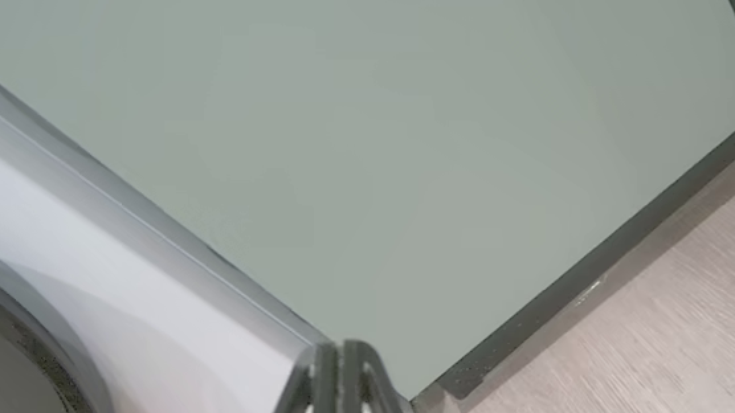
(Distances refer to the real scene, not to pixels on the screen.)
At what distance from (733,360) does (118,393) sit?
52.9 centimetres

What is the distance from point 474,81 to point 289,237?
0.188 meters

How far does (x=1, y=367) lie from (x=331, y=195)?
0.931ft

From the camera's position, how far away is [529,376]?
0.685 m

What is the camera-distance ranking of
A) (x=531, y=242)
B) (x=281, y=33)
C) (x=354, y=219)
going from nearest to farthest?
1. (x=281, y=33)
2. (x=354, y=219)
3. (x=531, y=242)

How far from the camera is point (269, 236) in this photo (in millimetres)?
525

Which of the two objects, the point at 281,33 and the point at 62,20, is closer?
the point at 62,20

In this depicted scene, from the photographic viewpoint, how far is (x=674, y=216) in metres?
0.708

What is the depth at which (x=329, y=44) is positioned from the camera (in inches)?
18.86

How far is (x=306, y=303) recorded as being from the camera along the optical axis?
1.833 ft

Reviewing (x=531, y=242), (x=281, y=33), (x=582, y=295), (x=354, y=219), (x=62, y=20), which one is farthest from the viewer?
(x=582, y=295)

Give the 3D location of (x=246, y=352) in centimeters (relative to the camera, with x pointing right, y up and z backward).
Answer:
(-10.4, -12.7, -54.9)

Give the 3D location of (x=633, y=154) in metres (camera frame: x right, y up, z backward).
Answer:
(0.232, 0.043, -0.588)

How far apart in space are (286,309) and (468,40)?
261 millimetres

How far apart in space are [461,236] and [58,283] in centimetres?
33.2

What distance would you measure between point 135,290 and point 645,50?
1.465 feet

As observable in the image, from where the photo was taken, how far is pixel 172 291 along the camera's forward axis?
19.92 inches

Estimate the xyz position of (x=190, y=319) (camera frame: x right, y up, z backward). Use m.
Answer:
(-0.146, -0.093, -0.520)

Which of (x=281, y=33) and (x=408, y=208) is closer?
(x=281, y=33)

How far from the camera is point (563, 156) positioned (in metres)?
0.570

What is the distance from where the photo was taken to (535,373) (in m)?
0.683

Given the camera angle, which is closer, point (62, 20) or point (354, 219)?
point (62, 20)

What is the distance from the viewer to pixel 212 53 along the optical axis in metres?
0.459
